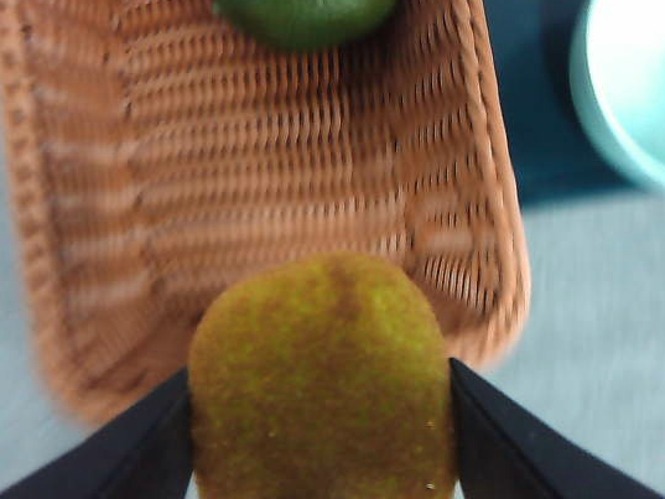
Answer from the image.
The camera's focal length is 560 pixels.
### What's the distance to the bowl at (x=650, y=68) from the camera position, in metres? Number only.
0.293

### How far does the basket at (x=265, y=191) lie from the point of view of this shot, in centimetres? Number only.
27.7

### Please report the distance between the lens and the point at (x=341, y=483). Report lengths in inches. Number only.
4.0

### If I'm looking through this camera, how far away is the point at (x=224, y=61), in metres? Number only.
0.278

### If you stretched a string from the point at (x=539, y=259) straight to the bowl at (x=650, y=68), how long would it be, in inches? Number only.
4.5

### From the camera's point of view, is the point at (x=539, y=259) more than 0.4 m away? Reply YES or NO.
NO

